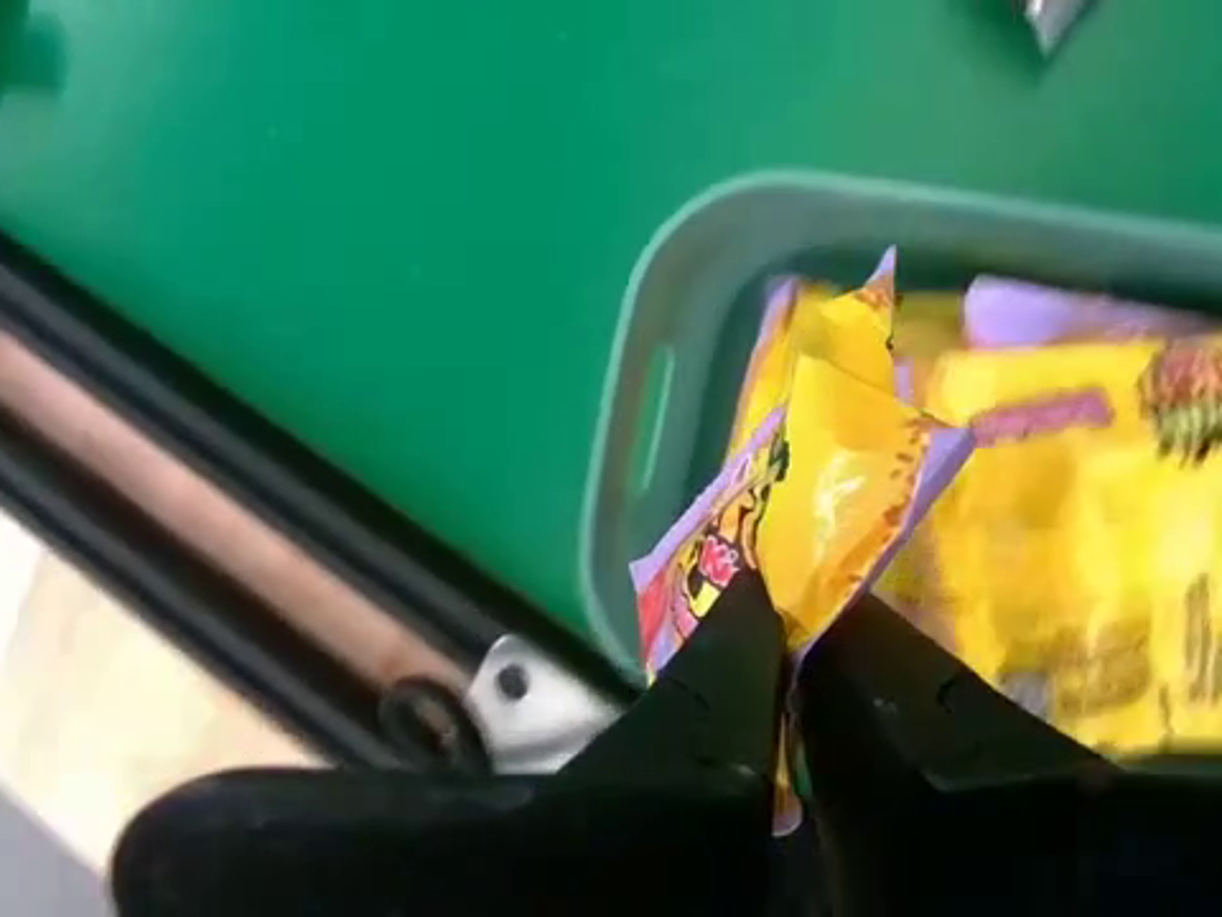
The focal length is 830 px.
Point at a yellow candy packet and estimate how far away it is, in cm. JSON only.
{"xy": [1146, 597], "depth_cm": 15.0}
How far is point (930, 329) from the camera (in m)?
0.159
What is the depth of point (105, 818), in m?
0.286
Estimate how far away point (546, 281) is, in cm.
22.9
